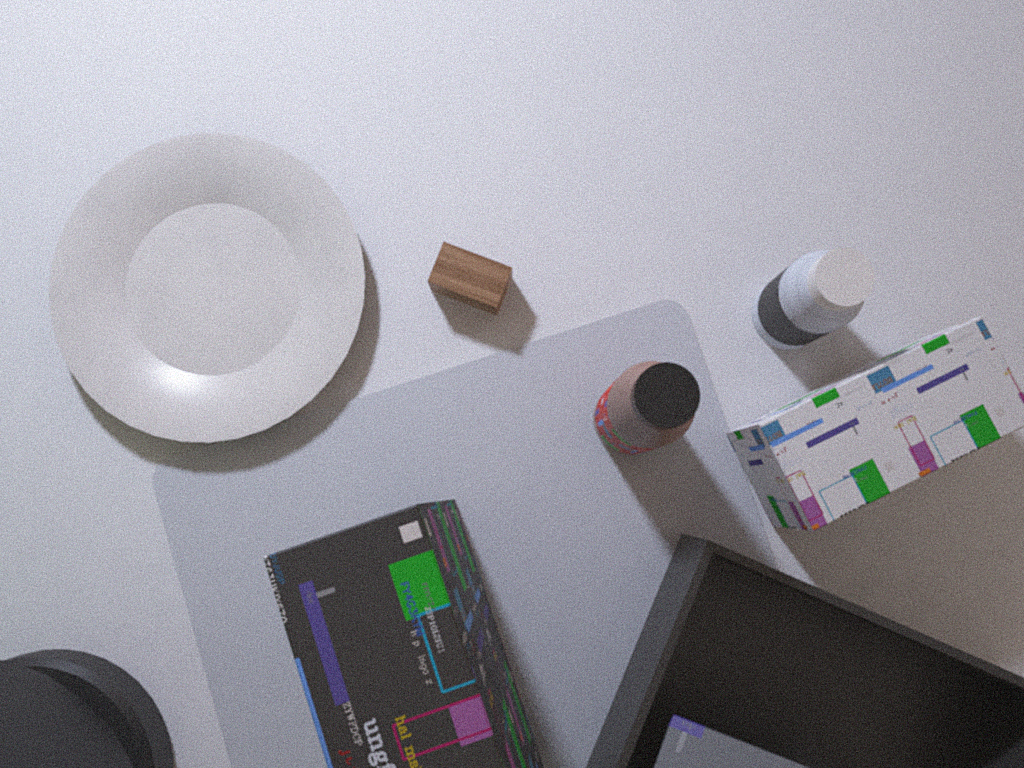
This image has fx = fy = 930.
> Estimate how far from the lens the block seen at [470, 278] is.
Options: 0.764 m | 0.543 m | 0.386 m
0.543 m
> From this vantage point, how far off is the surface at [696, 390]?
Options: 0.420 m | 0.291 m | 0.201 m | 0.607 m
0.420 m
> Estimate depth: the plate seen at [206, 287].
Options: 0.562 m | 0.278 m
0.562 m
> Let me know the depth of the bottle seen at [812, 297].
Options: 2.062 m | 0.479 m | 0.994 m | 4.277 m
0.479 m
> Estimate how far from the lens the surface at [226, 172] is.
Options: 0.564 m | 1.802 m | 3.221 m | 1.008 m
0.564 m
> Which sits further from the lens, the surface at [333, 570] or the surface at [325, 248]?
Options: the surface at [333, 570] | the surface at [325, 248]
the surface at [325, 248]
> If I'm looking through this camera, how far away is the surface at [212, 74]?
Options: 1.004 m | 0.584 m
0.584 m
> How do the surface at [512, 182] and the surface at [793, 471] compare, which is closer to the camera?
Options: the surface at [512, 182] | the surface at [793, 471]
the surface at [793, 471]
